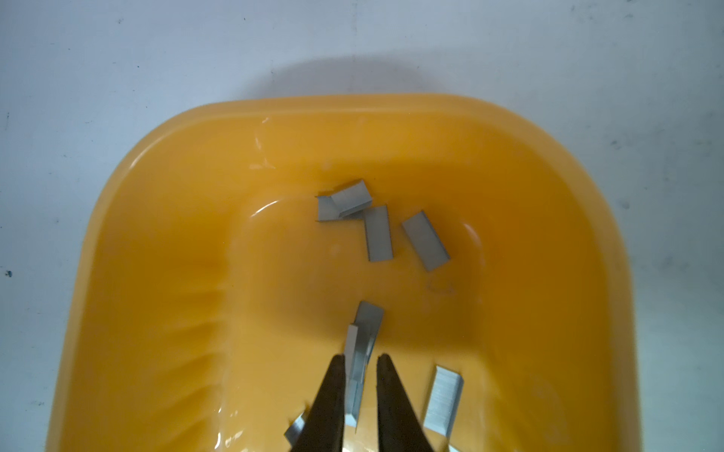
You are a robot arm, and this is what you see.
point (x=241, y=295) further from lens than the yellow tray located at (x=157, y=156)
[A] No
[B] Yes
B
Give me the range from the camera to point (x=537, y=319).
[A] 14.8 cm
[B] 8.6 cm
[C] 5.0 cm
B
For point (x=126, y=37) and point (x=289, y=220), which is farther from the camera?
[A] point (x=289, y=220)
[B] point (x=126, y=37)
B
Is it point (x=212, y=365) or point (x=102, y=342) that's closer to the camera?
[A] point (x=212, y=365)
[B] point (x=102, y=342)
B
